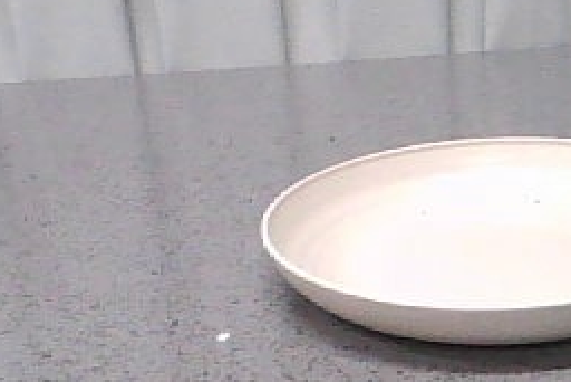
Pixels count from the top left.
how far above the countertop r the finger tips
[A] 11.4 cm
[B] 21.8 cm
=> [A]
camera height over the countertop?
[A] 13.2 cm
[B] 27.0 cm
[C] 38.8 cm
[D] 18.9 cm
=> [D]
